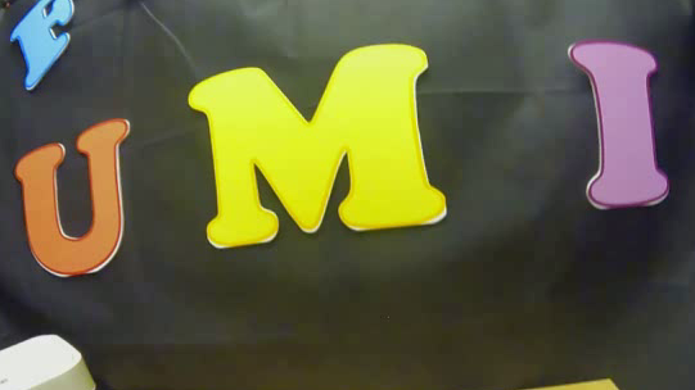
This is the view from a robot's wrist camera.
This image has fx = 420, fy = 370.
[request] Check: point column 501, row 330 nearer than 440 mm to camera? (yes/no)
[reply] no
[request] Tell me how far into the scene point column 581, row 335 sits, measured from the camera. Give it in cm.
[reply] 55.6 cm
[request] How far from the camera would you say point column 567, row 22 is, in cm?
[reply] 53.4 cm
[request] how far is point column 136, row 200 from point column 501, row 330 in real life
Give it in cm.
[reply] 66.3 cm
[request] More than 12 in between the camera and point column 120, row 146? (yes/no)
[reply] yes
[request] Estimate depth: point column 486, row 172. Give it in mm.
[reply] 554 mm
